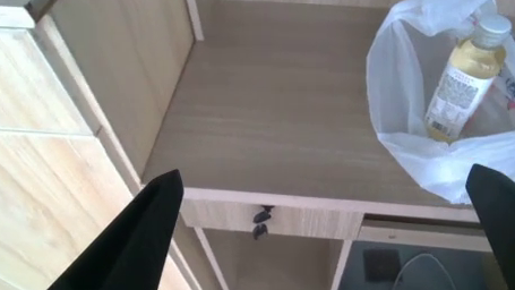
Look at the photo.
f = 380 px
From the image, the width of the white cap is estimated at 34 millimetres.
The bag has a depth from the camera of 416 millimetres.
